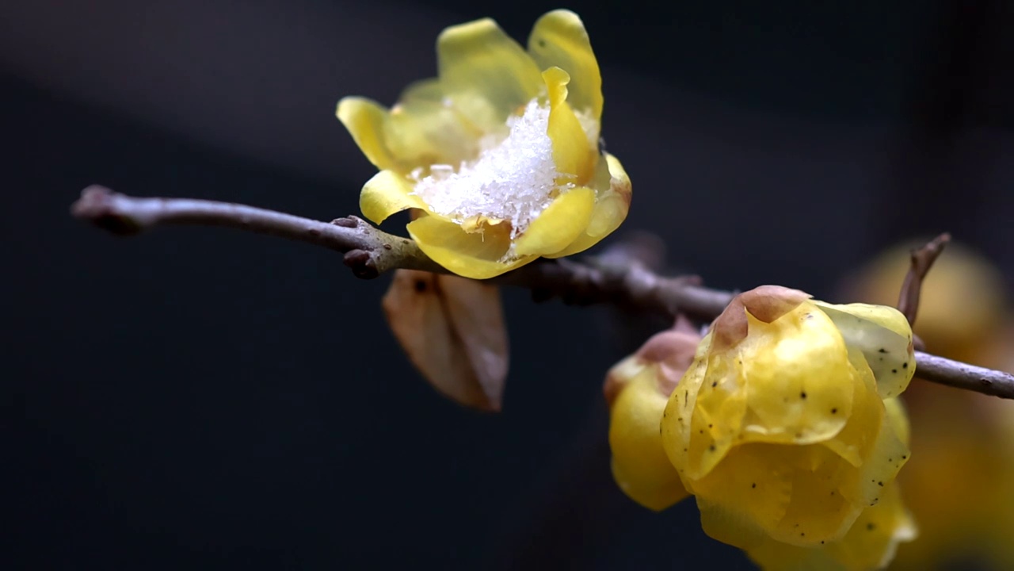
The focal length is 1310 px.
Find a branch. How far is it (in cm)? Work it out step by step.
Pixel: (250, 219)
Edge pixels: (74, 203), (442, 270)
Size in the image = sqrt((442 - 74)^2 + (270 - 203)^2) = 374 px
Real size: about 2.5 cm
Distance = focal length * real size / size in the image = 1310 * 2.5 / 374 = 8.8 cm
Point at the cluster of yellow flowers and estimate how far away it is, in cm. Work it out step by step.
Pixel: (773, 429)
Edge pixels: (605, 389), (906, 459)
Size in the image = sqrt((906 - 605)^2 + (459 - 389)^2) = 309 px
Real size: about 2.2 cm
Distance = focal length * real size / size in the image = 1310 * 2.2 / 309 = 9.3 cm
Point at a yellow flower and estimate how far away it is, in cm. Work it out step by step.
Pixel: (496, 148)
Edge pixels: (360, 195), (601, 112)
Size in the image = sqrt((601 - 360)^2 + (195 - 112)^2) = 255 px
Real size: about 2.1 cm
Distance = focal length * real size / size in the image = 1310 * 2.1 / 255 = 10.8 cm
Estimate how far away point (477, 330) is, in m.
0.12
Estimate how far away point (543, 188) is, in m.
0.10
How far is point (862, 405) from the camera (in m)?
0.09
